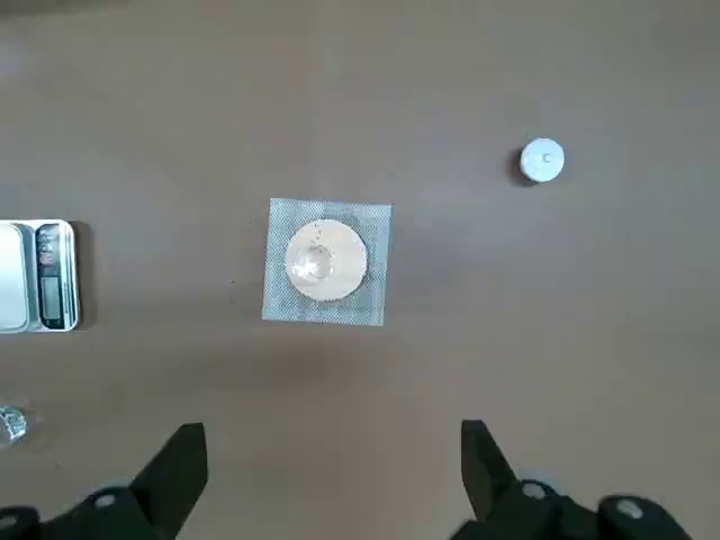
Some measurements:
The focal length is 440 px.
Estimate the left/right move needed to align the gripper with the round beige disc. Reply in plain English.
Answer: 27 mm left, approximately.
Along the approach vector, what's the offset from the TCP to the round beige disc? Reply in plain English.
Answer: Around 291 mm forward.
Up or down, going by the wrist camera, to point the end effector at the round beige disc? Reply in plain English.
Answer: Shift up.
